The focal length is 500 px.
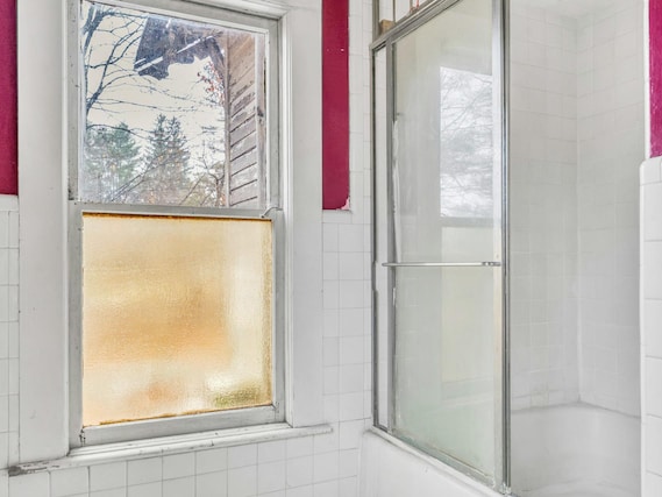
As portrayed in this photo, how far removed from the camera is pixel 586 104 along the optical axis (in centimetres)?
246

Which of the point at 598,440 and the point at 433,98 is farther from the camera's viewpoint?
the point at 598,440

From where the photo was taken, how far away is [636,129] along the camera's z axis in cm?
228

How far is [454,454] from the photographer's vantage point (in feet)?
5.36

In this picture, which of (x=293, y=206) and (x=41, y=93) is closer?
(x=41, y=93)

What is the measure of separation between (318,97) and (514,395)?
1.58 metres

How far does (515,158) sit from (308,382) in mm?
1397

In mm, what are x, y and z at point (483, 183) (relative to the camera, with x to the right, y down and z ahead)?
(468, -200, 1547)

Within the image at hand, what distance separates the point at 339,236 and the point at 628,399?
1523mm

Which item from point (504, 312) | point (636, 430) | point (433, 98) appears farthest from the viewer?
point (636, 430)

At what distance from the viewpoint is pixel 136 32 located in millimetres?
1774

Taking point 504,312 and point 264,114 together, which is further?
point 264,114

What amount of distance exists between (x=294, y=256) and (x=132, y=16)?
1.03 metres

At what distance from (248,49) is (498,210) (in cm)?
115

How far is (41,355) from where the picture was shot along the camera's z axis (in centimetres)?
154

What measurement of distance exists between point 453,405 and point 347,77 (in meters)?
1.31

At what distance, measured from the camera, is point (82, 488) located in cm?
157

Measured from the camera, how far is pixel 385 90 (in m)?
2.02

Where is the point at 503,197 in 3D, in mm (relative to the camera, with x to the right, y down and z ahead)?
(494, -147, 1445)

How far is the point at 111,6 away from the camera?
5.70 ft

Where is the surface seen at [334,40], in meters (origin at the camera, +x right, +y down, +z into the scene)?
(0.01, -0.83, 1.99)

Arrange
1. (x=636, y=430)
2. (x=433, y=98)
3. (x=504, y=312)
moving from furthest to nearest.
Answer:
(x=636, y=430) → (x=433, y=98) → (x=504, y=312)

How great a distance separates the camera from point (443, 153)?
1.73 m
